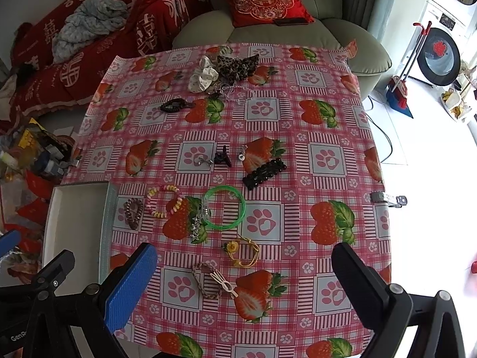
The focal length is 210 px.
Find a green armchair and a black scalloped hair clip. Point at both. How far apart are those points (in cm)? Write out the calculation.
Green armchair: pixel (372, 64), depth ≈ 63.8 cm
Black scalloped hair clip: pixel (270, 169), depth ≈ 36.9 cm
Gap in the image plane ≈ 69.6 cm
Depth gap = 63.8 − 36.9 = 26.9 cm
Distance = √(gap in the image plane² + depth gap²) = √(69.6² + 26.9²) = 74.6 cm
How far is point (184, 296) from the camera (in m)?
0.30
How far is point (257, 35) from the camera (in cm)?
73.4
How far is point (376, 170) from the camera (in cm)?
36.7
